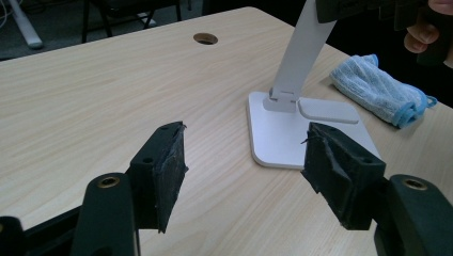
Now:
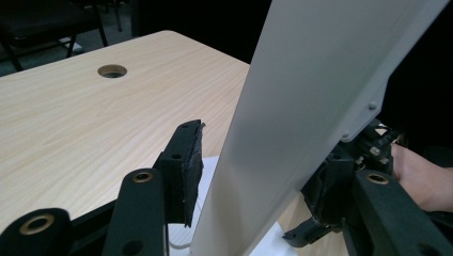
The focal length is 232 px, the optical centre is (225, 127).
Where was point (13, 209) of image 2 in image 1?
[143, 135]
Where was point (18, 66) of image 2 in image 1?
[110, 33]
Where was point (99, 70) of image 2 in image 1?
[194, 37]
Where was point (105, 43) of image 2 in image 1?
[179, 18]
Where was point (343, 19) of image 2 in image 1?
out of view
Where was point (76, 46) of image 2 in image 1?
[151, 21]
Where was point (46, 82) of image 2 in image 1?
[154, 42]
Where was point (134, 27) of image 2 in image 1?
[205, 6]
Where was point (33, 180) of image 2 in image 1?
[153, 117]
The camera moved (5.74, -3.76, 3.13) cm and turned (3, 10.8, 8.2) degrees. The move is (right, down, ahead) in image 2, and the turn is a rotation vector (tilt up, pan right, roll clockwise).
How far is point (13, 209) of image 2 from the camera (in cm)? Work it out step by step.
Match in image 1: (143, 135)
Lens distortion: small
Without the rotation = (143, 135) rotated by (-3, -10.8, -8.2) degrees = (92, 165)
Parallax in x = 92 - 13 = 79 px
Pixels from centre = 92 - 225 = -133 px
Depth = (focal length * move right - pixels from centre * move ahead) / parallax = (232 * 5.74 - (-133) * 3.13) / 79 = (1331.68 - (-416.29)) / 79 = 1747.97 / 79 = 22.1 cm
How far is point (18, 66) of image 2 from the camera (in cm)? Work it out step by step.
Match in image 1: (110, 33)
Lens distortion: small
Without the rotation = (110, 33) rotated by (-3, -10.8, -8.2) degrees = (39, 58)
Parallax in x = 39 - 18 = 21 px
Pixels from centre = 39 - 225 = -186 px
Depth = (focal length * move right - pixels from centre * move ahead) / parallax = (232 * 5.74 - (-186) * 3.13) / 21 = (1331.68 - (-582.18)) / 21 = 1913.86 / 21 = 91.1 cm
